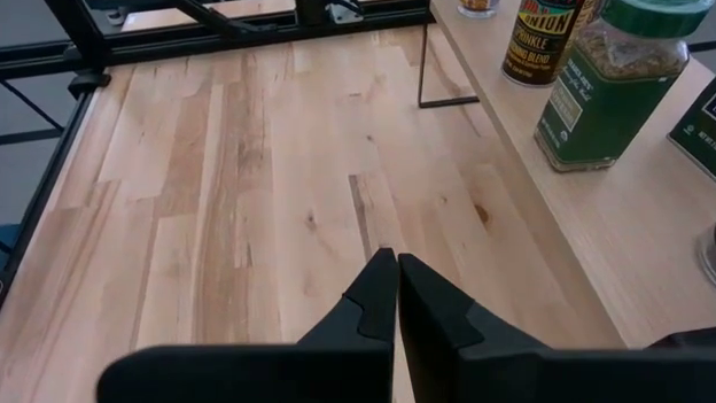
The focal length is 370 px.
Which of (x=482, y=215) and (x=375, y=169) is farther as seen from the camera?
(x=375, y=169)

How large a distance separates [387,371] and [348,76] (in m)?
0.58

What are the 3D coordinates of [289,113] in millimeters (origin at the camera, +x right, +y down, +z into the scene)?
(-97, -125, 529)

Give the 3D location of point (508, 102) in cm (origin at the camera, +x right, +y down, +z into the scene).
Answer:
(12.1, -7.9, 29.6)

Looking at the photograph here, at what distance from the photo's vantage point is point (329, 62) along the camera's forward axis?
1.981 feet

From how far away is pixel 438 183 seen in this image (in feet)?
1.44

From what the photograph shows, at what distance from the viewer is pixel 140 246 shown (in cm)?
40.4

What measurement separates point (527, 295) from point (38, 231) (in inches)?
20.96

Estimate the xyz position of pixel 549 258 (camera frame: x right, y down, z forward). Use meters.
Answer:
(0.193, 0.058, 0.371)

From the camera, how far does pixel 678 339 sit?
179 millimetres

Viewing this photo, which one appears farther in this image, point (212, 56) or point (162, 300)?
point (212, 56)

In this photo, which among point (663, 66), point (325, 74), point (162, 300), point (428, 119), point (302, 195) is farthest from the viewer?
point (325, 74)

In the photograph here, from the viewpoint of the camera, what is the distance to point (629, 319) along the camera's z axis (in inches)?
7.32

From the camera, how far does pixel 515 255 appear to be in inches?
14.77

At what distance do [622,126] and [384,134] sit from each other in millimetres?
308

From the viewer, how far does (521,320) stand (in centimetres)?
33.4

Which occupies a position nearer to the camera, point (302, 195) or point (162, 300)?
point (162, 300)

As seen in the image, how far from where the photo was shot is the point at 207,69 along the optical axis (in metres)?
0.61

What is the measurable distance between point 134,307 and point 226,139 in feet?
0.78

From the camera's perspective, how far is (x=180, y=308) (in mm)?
358

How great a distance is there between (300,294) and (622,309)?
26.1 centimetres

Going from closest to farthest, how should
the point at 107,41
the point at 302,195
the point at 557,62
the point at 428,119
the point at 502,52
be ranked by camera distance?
the point at 557,62 < the point at 502,52 < the point at 302,195 < the point at 428,119 < the point at 107,41

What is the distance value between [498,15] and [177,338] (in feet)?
1.47
